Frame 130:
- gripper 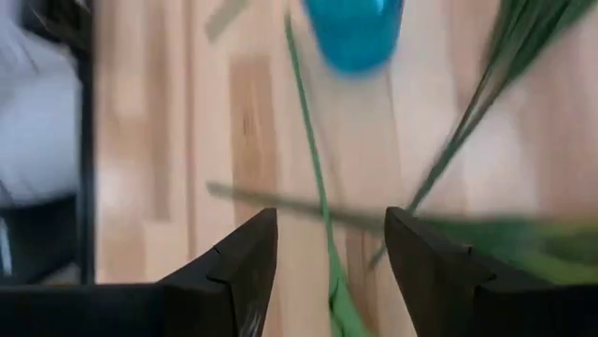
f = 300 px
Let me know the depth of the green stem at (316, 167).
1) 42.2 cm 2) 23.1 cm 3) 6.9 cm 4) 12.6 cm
2) 23.1 cm
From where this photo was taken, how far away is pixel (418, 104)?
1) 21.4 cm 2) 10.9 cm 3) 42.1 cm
1) 21.4 cm
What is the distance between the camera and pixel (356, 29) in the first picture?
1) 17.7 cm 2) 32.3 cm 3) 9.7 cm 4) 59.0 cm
1) 17.7 cm
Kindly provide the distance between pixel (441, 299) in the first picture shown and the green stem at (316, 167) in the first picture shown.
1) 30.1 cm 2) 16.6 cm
2) 16.6 cm
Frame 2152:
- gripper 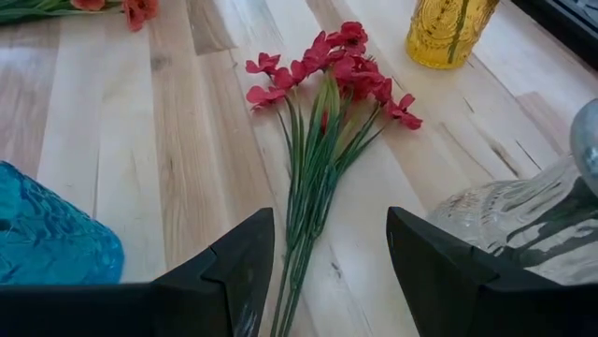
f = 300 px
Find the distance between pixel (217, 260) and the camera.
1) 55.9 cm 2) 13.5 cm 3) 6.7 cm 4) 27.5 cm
3) 6.7 cm
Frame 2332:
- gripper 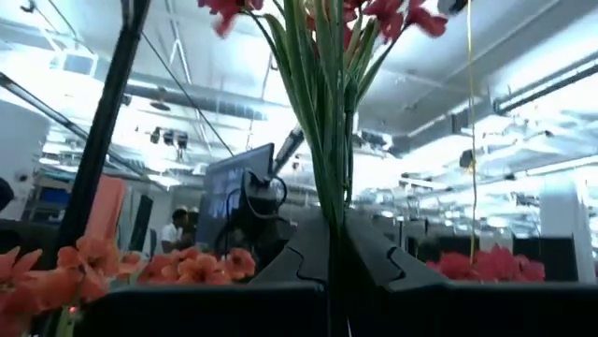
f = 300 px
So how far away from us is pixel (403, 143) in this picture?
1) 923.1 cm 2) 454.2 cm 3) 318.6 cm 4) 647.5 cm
2) 454.2 cm
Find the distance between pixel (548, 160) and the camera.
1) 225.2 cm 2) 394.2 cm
2) 394.2 cm
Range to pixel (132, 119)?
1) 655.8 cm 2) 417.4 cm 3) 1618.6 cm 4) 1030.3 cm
2) 417.4 cm
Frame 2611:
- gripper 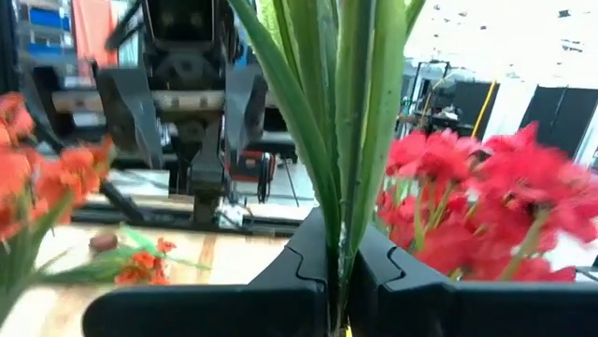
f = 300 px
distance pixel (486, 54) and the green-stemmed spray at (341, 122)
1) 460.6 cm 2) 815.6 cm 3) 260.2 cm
1) 460.6 cm
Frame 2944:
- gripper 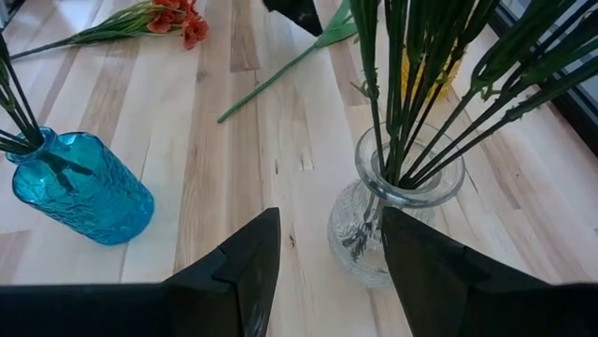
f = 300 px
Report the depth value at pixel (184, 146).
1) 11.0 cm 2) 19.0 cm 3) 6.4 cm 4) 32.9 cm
4) 32.9 cm
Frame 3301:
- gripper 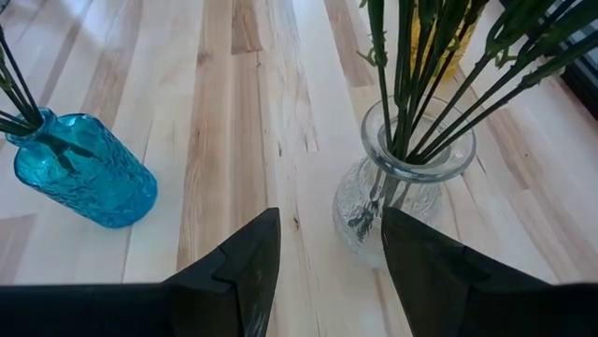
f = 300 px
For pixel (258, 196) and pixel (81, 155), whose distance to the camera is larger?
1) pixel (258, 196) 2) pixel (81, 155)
1) pixel (258, 196)
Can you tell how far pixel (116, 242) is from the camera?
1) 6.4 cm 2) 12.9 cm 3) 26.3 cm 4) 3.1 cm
3) 26.3 cm
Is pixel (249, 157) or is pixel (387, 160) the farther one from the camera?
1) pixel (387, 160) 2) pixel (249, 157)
2) pixel (249, 157)
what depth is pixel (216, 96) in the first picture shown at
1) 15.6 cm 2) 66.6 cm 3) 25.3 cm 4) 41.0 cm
3) 25.3 cm
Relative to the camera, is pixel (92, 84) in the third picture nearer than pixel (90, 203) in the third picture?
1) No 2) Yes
1) No
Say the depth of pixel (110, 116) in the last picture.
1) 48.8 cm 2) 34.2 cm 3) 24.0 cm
2) 34.2 cm
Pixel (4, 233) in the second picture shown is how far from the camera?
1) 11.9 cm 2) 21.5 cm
1) 11.9 cm
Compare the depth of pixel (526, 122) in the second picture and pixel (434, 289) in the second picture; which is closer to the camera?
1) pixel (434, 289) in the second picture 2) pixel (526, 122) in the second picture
1) pixel (434, 289) in the second picture
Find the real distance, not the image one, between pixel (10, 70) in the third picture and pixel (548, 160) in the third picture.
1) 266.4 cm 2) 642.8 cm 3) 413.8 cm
2) 642.8 cm
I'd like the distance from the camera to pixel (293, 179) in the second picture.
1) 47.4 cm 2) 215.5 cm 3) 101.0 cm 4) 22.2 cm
4) 22.2 cm
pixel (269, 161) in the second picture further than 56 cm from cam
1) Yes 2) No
2) No
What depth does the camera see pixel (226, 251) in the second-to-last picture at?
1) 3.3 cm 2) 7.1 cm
2) 7.1 cm
